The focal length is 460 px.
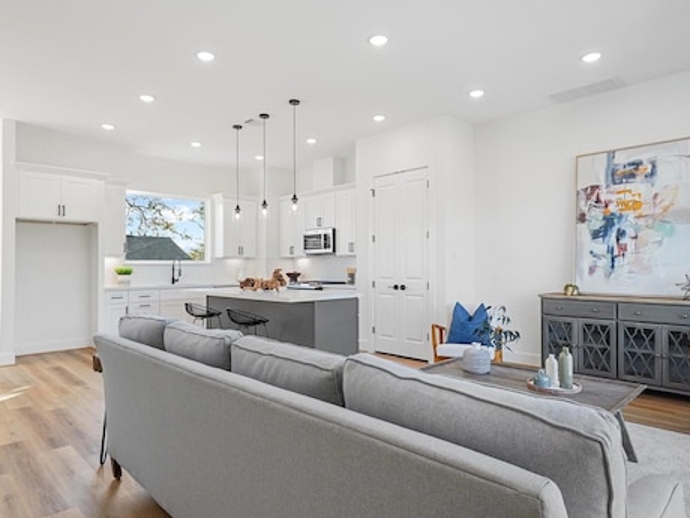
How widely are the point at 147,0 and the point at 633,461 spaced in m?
4.24

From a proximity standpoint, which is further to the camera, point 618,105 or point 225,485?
point 618,105

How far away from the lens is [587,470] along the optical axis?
2.84ft

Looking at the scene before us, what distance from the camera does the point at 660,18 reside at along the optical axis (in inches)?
137

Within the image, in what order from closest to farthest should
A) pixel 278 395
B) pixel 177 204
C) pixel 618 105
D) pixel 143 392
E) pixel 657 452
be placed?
pixel 278 395
pixel 143 392
pixel 657 452
pixel 618 105
pixel 177 204

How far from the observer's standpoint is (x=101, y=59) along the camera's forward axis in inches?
154

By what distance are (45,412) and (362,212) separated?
14.2 ft

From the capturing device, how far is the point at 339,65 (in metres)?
4.12

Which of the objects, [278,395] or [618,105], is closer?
[278,395]

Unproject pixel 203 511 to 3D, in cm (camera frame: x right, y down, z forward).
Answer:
(-53, 94, 165)

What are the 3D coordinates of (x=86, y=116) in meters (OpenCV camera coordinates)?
(-3.06, -1.67, 5.37)

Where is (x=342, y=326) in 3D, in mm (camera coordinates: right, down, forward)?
(-30, 735, 4883)

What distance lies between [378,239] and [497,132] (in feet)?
6.51

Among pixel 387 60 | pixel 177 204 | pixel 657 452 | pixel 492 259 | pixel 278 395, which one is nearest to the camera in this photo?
pixel 278 395

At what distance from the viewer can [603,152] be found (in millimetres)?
4838

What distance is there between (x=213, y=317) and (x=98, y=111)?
108 inches

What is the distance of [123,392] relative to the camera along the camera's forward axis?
223 cm

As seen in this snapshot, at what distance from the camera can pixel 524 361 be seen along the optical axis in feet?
17.8

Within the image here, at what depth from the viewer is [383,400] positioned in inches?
47.6

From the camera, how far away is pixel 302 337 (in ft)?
15.4

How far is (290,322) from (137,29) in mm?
2931

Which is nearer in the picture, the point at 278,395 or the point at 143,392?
the point at 278,395

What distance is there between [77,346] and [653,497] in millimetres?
7094
